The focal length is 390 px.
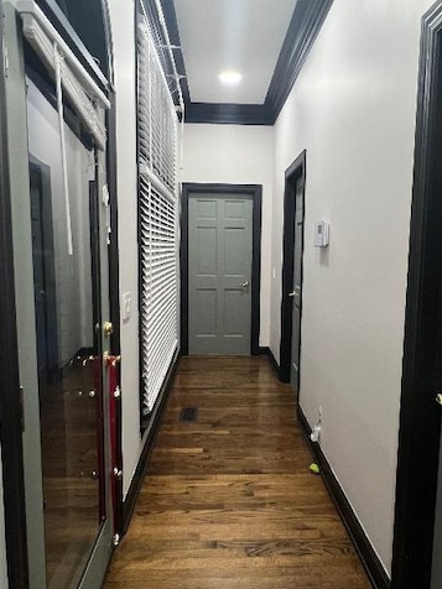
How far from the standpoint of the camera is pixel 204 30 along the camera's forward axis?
3.06 meters

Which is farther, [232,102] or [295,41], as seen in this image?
[232,102]

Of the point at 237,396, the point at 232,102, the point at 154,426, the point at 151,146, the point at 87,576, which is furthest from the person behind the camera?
the point at 232,102

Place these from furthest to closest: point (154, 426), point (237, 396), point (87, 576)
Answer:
point (237, 396) > point (154, 426) > point (87, 576)

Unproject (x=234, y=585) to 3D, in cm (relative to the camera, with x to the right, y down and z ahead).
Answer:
(7, 119, 161)

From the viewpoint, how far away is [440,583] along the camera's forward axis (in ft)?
4.21

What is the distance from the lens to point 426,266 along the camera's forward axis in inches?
49.3

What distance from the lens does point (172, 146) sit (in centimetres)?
349

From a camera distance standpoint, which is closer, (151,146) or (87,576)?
(87,576)

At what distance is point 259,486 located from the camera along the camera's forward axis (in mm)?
2284

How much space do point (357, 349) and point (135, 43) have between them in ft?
6.33

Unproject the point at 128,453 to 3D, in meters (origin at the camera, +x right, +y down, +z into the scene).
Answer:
(-0.46, 0.81, 2.04)

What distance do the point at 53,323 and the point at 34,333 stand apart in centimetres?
30

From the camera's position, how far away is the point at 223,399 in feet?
11.9

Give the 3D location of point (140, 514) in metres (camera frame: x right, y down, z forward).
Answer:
(-0.40, 1.14, 2.07)

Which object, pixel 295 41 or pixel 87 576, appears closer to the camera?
pixel 87 576

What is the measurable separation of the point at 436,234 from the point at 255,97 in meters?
3.69

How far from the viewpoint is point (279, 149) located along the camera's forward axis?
13.9 ft

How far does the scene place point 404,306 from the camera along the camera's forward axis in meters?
1.36

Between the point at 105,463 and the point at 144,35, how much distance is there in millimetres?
2187

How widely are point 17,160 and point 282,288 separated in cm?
333

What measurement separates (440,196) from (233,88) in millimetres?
3486

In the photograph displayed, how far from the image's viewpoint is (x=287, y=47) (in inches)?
124
